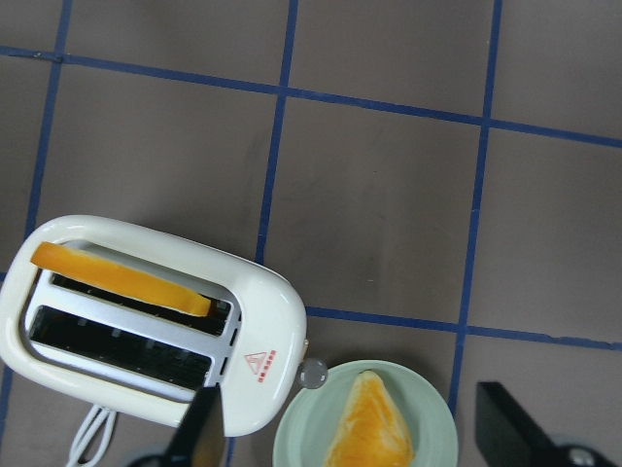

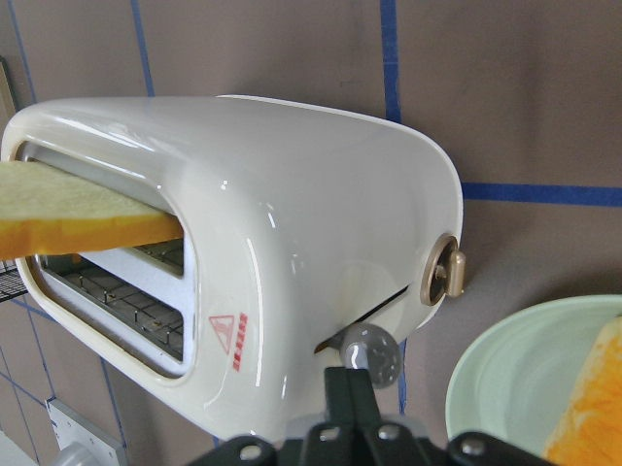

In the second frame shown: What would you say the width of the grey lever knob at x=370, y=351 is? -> Around 15 millimetres
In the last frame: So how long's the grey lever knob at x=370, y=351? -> Around 24 millimetres
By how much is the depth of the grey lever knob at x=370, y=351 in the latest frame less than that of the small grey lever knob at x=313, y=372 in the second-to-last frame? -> 199 millimetres
